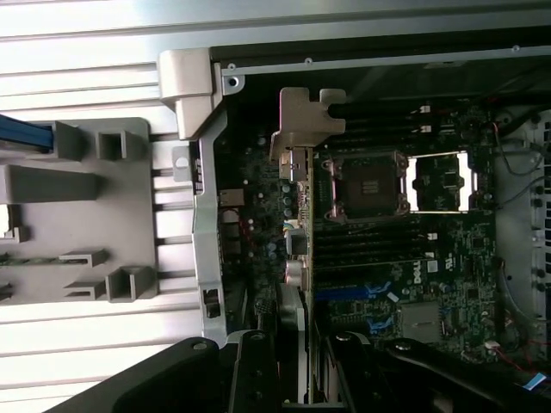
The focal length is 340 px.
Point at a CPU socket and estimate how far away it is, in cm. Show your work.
Location: (368, 182)
Endpoints: (331, 189), (405, 185)
Size in pixels = sqrt((405 - 331)^2 + (189 - 185)^2) = 74 px
Real size ≈ 8.2 cm
Distance from the camera = focal length * real size / size in pixels = 340 * 8.2 / 74 = 37.7 cm
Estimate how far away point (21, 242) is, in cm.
37.5
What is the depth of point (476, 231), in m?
0.382
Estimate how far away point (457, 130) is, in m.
0.372
